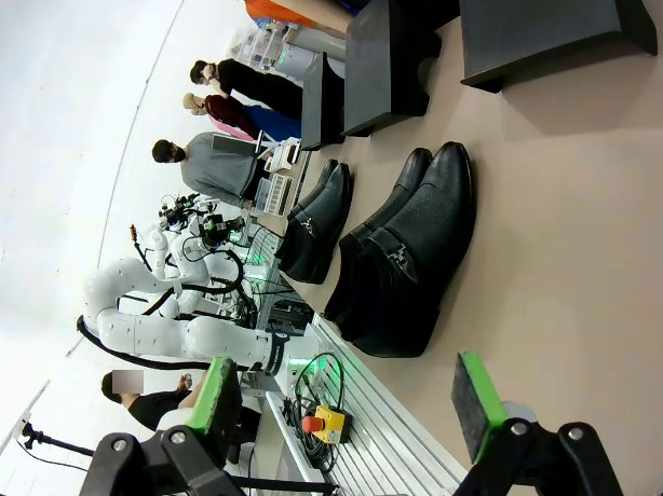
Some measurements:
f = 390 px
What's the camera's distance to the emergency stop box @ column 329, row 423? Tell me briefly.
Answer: The emergency stop box @ column 329, row 423 appears at a camera distance of 82.0 cm.
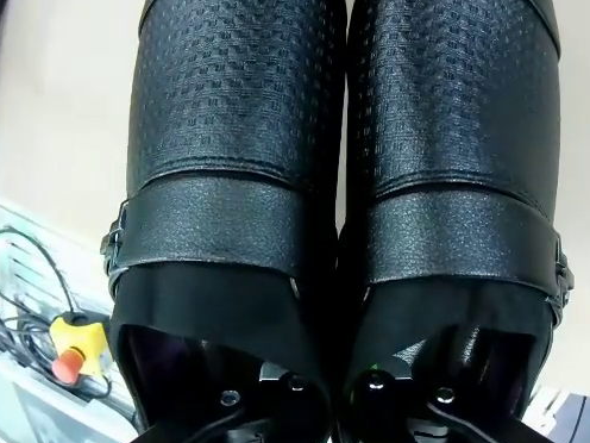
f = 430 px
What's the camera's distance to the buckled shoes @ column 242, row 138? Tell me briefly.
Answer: The buckled shoes @ column 242, row 138 appears at a camera distance of 10.8 cm.
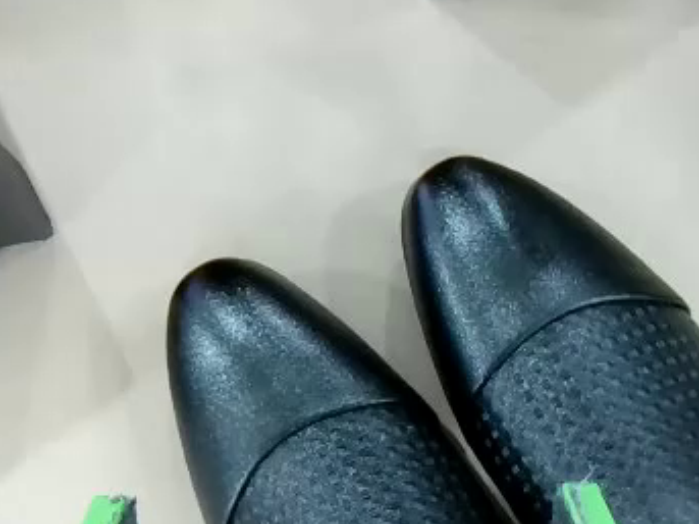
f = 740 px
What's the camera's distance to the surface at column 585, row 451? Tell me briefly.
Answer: The surface at column 585, row 451 appears at a camera distance of 17.7 cm.
